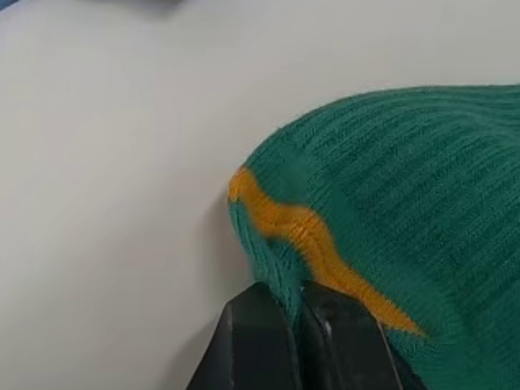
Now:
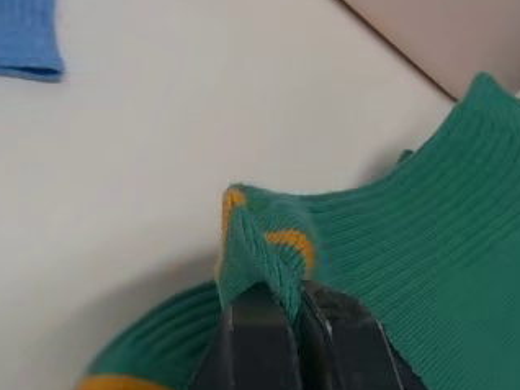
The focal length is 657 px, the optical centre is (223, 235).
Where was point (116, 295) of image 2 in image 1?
hidden
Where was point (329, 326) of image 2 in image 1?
on the gripper
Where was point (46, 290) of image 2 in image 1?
hidden
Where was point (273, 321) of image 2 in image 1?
on the gripper
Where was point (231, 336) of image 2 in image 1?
on the gripper
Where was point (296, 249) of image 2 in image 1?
on the gripper
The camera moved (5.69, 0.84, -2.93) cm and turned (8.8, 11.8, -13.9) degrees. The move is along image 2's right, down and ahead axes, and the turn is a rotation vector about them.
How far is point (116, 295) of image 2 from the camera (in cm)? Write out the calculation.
In image 1: hidden, so can't triangulate
Estimated depth: about 16.9 cm
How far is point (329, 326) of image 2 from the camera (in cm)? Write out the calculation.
In image 1: it moves with the camera, so can't triangulate
Estimated depth: about 7.6 cm
